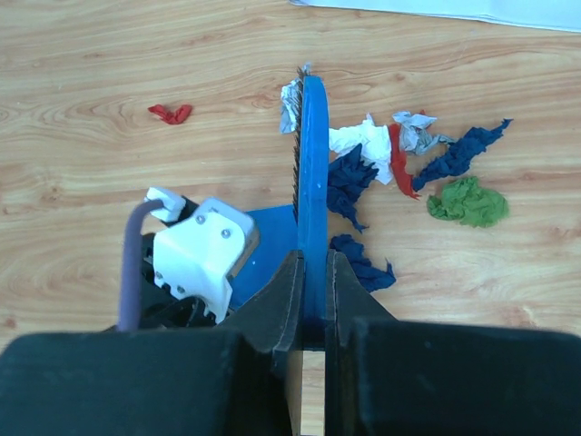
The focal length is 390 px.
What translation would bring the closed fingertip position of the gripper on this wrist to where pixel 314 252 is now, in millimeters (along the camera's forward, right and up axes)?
(-22, 5, 6)

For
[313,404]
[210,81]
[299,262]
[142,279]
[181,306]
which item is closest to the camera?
[299,262]

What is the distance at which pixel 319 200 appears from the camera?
134 millimetres

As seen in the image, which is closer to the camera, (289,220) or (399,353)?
(399,353)

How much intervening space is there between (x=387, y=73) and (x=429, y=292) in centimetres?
22.8

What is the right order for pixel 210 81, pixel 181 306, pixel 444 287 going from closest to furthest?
pixel 181 306 → pixel 444 287 → pixel 210 81

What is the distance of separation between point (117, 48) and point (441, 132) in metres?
0.39

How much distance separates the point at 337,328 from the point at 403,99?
36.4cm

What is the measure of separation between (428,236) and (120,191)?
35.6 centimetres

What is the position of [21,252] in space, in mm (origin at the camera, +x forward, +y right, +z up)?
(507, -338, -43)

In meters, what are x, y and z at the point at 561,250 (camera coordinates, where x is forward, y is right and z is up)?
(0.350, 0.256, -0.030)

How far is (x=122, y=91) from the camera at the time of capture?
0.48m

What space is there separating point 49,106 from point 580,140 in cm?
60.1

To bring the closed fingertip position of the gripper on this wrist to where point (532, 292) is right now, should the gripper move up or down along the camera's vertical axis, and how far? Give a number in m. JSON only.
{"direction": "down", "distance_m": 0.054}

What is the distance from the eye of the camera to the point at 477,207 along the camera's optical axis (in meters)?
0.35

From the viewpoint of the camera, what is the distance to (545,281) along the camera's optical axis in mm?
353

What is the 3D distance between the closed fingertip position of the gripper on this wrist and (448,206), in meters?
0.24

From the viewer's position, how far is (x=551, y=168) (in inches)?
13.95

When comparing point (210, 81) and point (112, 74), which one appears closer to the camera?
point (210, 81)

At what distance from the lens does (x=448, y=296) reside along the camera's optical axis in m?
0.38

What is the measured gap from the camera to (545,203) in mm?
355

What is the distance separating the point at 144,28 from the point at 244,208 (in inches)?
9.96

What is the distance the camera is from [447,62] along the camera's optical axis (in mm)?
382

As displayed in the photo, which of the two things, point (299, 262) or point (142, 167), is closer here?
point (299, 262)

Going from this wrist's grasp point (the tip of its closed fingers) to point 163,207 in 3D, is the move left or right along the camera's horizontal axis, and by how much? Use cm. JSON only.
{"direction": "left", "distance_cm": 7.8}

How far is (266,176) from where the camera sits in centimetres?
42.7

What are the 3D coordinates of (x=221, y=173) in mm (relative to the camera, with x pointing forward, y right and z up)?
(441, -77, 50)
